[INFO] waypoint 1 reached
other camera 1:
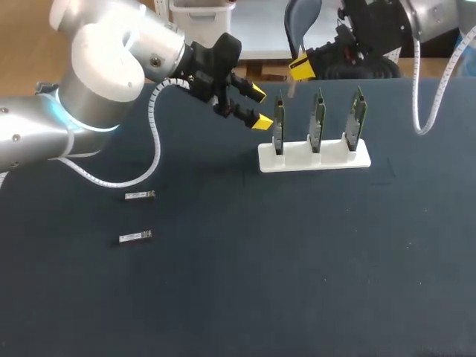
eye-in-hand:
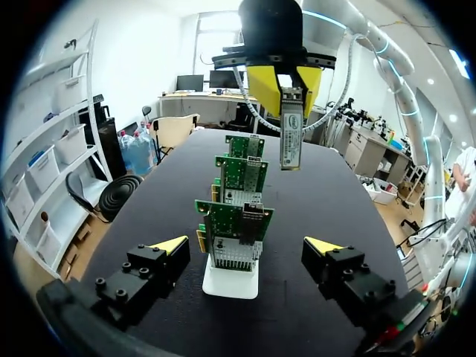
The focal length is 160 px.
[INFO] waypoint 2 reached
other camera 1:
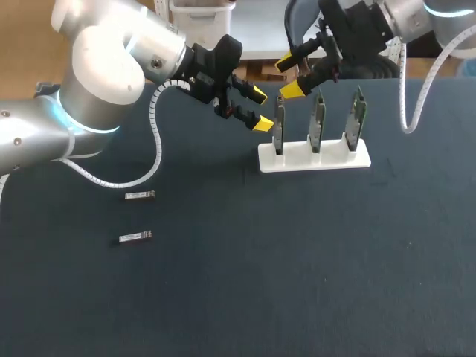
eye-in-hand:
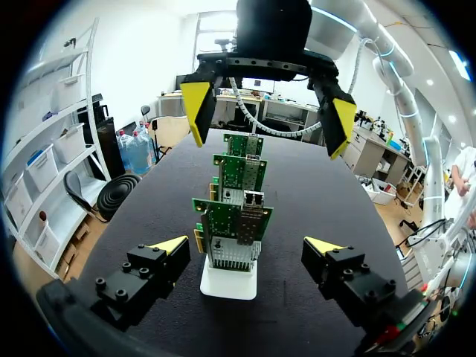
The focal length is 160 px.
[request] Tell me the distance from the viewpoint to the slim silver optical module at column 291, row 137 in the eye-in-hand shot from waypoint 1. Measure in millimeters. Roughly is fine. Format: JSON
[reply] {"result_mm": 95}
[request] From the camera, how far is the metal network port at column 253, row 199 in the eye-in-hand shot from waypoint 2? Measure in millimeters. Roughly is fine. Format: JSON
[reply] {"result_mm": 121}
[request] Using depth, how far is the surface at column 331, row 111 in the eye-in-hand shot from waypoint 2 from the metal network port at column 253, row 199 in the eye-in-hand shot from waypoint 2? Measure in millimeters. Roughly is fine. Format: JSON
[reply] {"result_mm": 93}
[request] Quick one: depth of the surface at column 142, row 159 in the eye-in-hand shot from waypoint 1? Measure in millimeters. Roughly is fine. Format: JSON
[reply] {"result_mm": 1485}
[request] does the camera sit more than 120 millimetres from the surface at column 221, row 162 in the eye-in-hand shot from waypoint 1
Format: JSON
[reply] {"result": true}
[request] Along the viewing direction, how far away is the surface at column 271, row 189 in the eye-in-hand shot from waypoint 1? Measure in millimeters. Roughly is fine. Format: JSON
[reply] {"result_mm": 383}
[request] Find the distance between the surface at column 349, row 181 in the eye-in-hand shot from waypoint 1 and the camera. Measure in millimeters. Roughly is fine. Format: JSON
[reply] {"result_mm": 462}
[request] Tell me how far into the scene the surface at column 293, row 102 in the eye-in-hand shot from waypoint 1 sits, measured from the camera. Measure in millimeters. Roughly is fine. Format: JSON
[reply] {"result_mm": 86}
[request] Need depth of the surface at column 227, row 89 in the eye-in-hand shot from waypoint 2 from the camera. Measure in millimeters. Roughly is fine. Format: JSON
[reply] {"result_mm": 2456}
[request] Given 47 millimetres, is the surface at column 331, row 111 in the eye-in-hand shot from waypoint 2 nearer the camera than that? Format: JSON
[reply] {"result": false}
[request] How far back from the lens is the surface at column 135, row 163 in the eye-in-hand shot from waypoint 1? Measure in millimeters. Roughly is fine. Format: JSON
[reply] {"result_mm": 1476}
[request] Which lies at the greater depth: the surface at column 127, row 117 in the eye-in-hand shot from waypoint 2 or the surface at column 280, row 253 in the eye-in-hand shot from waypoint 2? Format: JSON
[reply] {"result": "surface at column 127, row 117 in the eye-in-hand shot from waypoint 2"}
